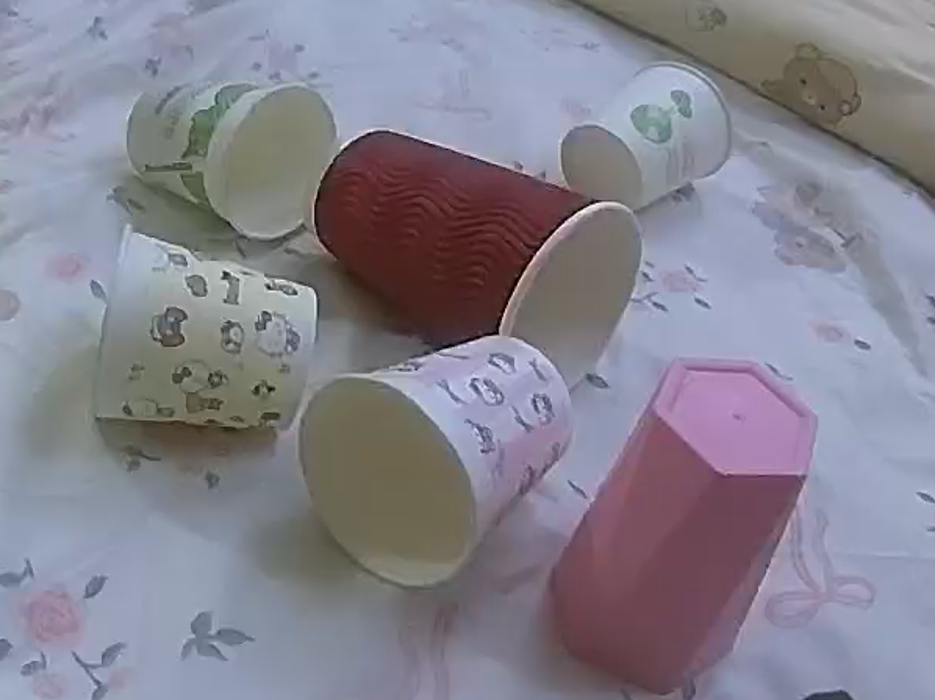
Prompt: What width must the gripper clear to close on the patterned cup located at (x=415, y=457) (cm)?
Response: 6.2 cm

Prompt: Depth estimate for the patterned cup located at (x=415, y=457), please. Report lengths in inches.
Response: 11.0 in

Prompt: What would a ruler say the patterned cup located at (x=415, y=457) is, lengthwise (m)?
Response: 0.088 m

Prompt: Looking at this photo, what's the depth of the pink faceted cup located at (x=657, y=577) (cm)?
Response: 26.9 cm

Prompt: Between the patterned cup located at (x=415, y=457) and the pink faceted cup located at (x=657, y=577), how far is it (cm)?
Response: 7.9 cm

